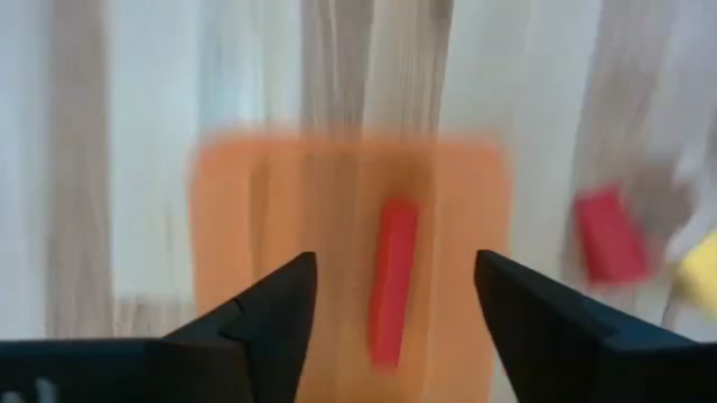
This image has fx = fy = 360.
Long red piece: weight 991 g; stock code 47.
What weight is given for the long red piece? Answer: The long red piece's weight is given as 991 g.
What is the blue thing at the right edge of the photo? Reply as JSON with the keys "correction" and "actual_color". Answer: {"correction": "The thing at the right edge is not blue.", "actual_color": "yellow"}
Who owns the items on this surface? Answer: Can't tell from the photo.
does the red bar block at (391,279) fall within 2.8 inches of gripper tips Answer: No.
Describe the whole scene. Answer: A blurry view looks down on a surface with pale and brownish wood-like stripes, with two dark gripper fingers reaching in from the bottom. Between them a long red piece lies over an orange square-looking area with rounded corners. To the right are a shorter red piece and part of something yellow at the edge.
